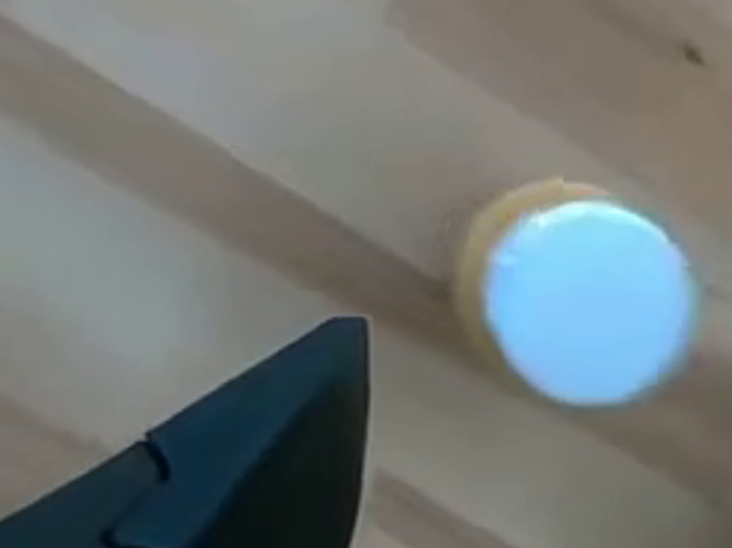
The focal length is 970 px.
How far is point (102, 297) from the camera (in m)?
0.216
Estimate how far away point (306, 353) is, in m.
0.095
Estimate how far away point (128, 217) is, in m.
0.216
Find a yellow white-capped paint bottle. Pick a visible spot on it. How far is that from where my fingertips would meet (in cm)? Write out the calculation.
Where the fingertips would meet: at (602, 365), depth: about 10.9 cm
Yellow white-capped paint bottle: at (576, 294), depth: about 12.7 cm
Forward = object depth - fingertip depth = 12.7 - 10.9 = 1.8 cm
Right of the fingertips: about -0.2 cm
Down from the fingertips: about -0.6 cm
Distance = sqrt(forward^2 + right^2 + down^2) = sqrt(1.8^2 + (-0.2)^2 + (-0.6)^2) = 1.9 cm
